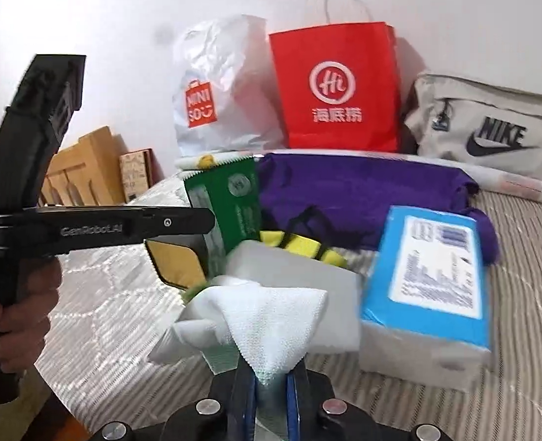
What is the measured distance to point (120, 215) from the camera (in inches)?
5.31

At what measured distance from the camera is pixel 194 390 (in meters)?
0.204

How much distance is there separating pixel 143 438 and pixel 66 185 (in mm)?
1530

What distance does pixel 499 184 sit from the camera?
0.389 meters

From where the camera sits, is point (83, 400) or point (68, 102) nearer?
point (68, 102)

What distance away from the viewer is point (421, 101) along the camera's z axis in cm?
48.4

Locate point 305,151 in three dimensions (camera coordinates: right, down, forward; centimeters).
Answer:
(6.2, -12.8, 54.7)

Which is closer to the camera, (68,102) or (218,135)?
(68,102)

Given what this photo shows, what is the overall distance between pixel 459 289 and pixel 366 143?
43.6 centimetres

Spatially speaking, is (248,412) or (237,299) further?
(237,299)

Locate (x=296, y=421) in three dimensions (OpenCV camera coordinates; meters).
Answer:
(0.007, 0.052, 0.067)

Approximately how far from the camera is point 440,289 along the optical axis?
0.578ft

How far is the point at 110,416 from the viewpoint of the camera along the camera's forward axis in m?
0.186

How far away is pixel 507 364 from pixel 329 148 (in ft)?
1.660

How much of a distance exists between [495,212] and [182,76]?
0.661 m

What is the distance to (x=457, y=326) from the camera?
149mm

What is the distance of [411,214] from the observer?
0.265 meters
